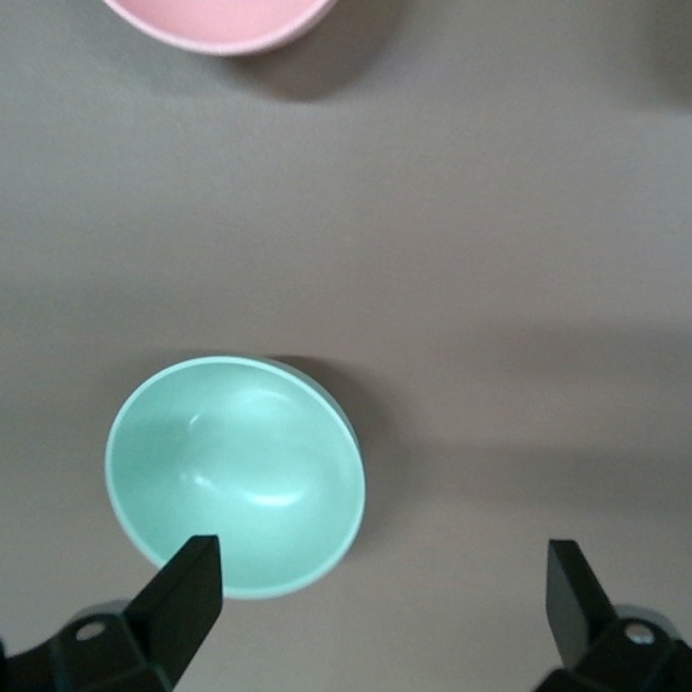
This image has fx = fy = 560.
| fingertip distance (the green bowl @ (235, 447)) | 20.1 centimeters. |
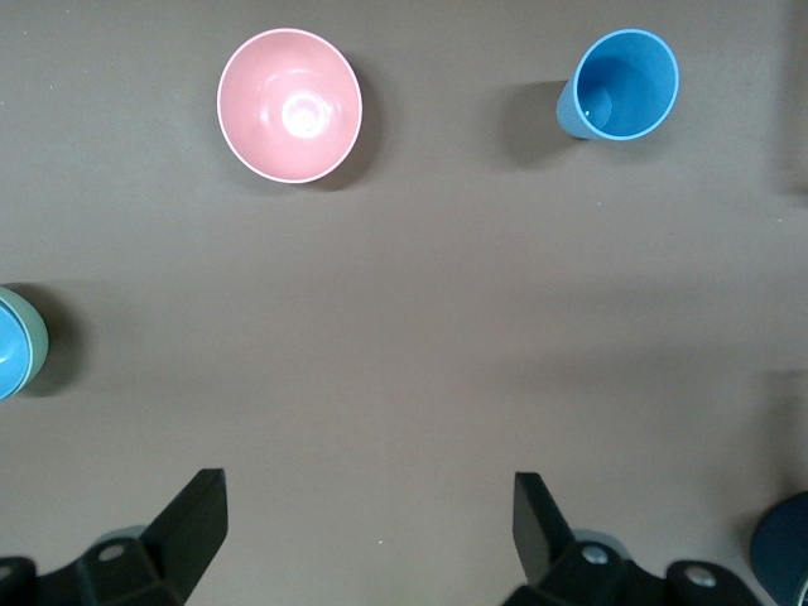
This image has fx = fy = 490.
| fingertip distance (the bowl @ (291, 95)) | 44.1 centimeters. |
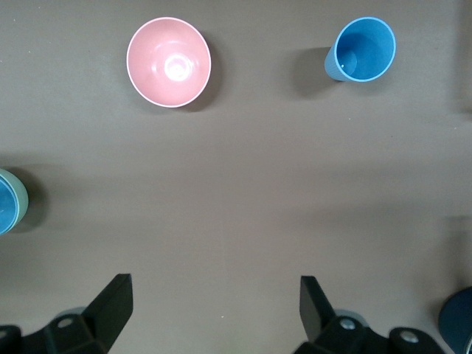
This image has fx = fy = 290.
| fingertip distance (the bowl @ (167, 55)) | 44.2 centimeters. |
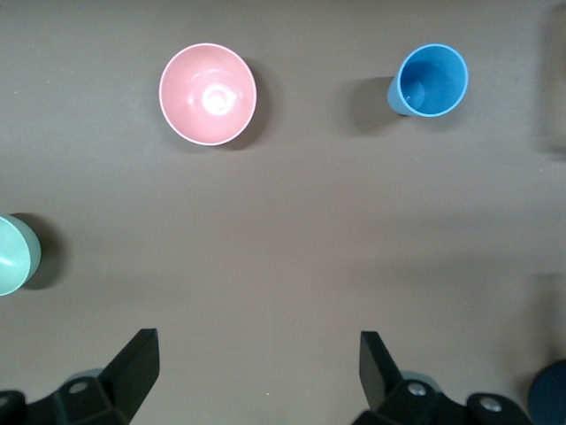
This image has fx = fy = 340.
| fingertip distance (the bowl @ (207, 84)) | 44.6 centimeters. |
